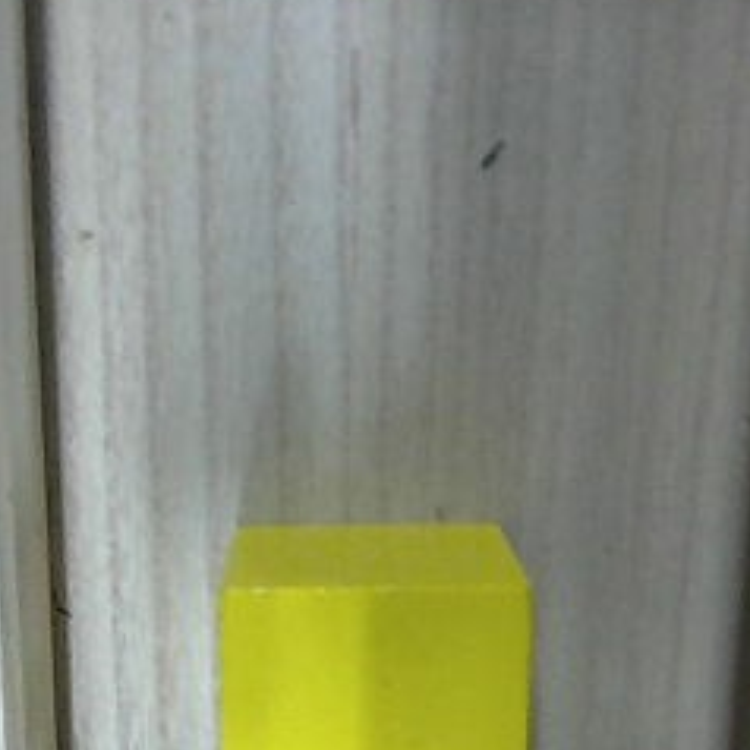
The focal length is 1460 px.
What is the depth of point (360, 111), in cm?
25.4
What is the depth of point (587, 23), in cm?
25.2
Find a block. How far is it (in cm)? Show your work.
Pixel: (370, 638)
Edge pixels: (222, 705), (527, 705)
Span in the image = 527 - 222 = 305 px
Real span ~ 4.8 cm
Distance = focal length * real span / span in the image = 1460 * 4.8 / 305 = 23.0 cm
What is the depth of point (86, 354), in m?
0.262
